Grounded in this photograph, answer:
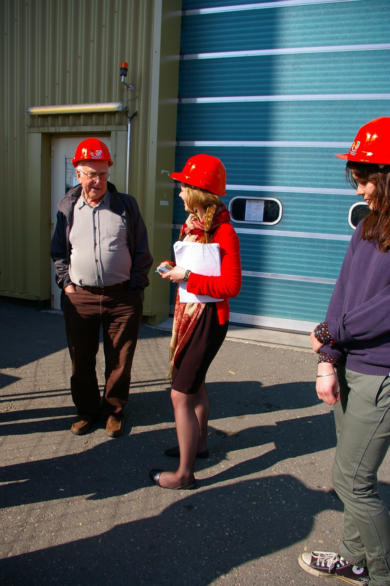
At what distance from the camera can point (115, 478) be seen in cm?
287

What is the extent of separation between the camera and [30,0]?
6367 mm

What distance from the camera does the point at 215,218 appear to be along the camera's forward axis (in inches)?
100

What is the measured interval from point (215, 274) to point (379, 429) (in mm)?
1196

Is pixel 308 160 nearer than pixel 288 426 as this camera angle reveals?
No

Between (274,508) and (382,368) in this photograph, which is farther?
(274,508)

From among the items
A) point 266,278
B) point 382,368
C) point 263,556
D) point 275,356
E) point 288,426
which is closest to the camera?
point 382,368

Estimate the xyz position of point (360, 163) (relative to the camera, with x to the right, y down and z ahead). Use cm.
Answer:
(70, -55, 179)

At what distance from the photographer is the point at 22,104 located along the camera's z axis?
6.64 meters

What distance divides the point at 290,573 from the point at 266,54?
6.17 meters

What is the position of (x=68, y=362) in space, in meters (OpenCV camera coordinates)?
(-1.46, 0.80, 4.84)

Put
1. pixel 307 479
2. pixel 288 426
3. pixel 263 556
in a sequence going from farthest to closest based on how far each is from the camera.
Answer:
1. pixel 288 426
2. pixel 307 479
3. pixel 263 556

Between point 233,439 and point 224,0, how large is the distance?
238 inches

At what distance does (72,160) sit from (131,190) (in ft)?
10.0

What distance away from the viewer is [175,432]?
11.7ft

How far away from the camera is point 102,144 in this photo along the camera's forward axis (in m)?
3.12

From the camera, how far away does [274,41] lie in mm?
5926

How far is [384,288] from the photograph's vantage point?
5.64 ft

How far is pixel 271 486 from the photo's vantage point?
9.45 ft

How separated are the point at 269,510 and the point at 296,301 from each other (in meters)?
4.02

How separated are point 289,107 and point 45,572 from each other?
5984 mm

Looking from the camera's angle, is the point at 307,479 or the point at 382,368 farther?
the point at 307,479

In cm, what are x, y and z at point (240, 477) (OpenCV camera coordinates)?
(32, 130, 295)
